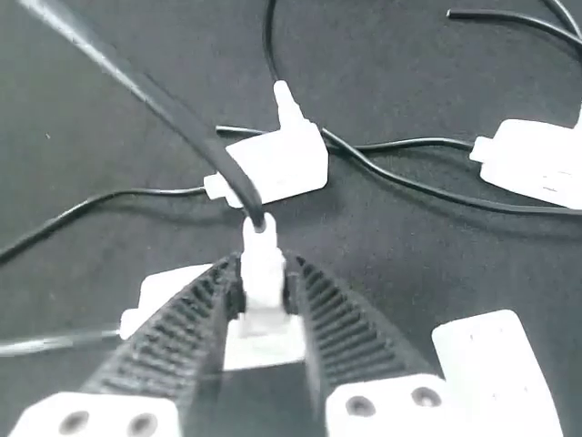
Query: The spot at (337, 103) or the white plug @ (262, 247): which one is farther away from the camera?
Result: spot at (337, 103)
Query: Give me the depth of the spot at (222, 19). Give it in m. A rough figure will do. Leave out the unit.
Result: 0.25
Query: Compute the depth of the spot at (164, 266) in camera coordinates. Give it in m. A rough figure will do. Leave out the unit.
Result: 0.20
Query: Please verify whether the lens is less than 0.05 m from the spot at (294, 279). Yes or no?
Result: No.
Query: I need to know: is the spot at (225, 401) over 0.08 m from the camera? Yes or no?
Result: Yes.
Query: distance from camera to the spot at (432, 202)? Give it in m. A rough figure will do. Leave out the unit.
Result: 0.20
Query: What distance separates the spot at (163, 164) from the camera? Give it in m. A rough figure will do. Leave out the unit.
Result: 0.22
